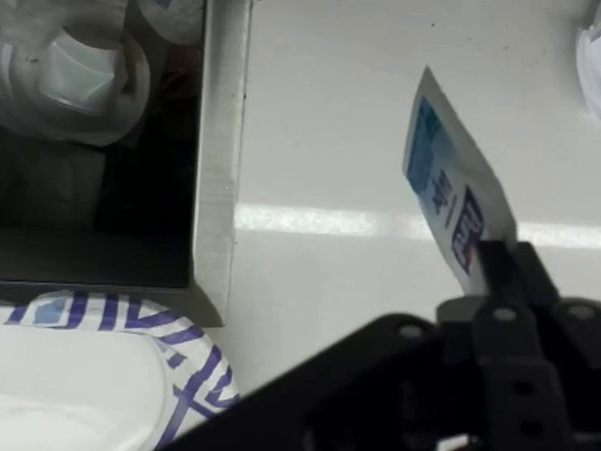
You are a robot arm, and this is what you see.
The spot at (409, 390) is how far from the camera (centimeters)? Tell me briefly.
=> The range from the camera to the spot at (409, 390) is 11.8 centimetres.
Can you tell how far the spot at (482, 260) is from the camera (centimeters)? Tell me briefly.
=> The z-distance from the camera to the spot at (482, 260) is 15.2 centimetres.
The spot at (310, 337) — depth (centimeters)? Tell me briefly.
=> The camera is separated from the spot at (310, 337) by 32.9 centimetres.
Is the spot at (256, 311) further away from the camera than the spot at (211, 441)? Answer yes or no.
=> Yes
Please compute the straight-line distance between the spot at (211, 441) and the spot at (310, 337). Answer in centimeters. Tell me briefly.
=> As the crow flies, the spot at (211, 441) to the spot at (310, 337) is 23.6 centimetres.
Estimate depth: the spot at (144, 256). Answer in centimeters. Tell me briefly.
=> The depth of the spot at (144, 256) is 34.4 centimetres.
